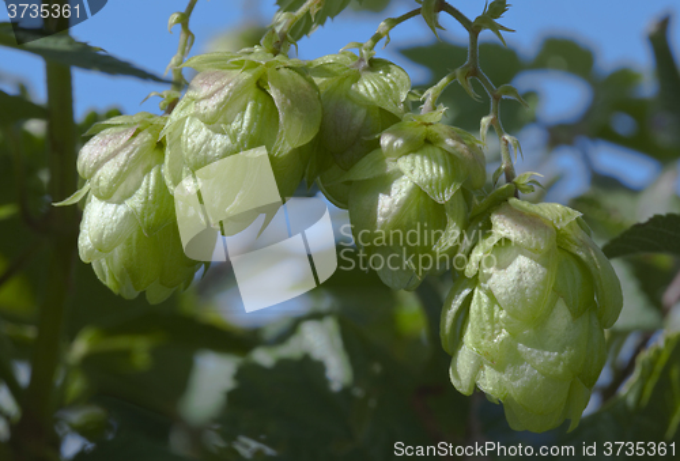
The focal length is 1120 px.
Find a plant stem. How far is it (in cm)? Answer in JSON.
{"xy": [488, 87], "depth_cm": 18.7}
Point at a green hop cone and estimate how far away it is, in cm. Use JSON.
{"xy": [532, 316], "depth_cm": 16.9}
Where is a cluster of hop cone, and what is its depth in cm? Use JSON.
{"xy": [382, 195], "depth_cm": 17.4}
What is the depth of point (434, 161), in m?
0.172
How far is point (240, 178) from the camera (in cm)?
16.7
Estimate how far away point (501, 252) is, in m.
0.172
